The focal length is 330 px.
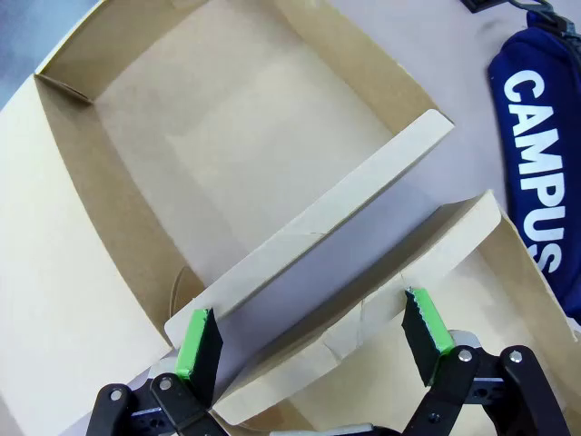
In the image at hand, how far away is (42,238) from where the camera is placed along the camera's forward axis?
0.567 feet

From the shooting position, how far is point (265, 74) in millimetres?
253

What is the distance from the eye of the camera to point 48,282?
16.9 cm

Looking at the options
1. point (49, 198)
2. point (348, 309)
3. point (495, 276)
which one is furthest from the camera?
point (495, 276)

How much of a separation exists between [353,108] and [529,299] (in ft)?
0.647

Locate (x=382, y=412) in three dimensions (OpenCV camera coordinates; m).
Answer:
(0.074, 0.153, 0.228)

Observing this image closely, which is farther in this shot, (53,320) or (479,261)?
(479,261)

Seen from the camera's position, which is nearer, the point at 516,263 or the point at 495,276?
the point at 516,263

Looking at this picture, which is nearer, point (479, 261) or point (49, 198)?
point (49, 198)

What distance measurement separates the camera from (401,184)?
0.780ft

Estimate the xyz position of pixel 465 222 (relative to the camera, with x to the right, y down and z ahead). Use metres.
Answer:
(0.083, 0.000, 0.141)

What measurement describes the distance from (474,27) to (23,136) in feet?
1.299

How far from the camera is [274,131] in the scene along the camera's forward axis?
0.818 feet

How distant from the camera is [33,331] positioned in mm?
165

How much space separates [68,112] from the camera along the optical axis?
220 mm

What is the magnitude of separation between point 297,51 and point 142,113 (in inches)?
5.79

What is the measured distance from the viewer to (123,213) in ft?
0.701

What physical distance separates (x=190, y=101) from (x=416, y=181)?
196 millimetres

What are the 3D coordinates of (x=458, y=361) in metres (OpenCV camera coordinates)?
(0.052, 0.043, 0.087)

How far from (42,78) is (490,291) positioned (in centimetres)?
40.1

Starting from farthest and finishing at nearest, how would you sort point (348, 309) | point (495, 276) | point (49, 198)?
point (495, 276)
point (49, 198)
point (348, 309)

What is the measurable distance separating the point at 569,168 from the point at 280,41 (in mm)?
260

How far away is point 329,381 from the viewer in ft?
0.770
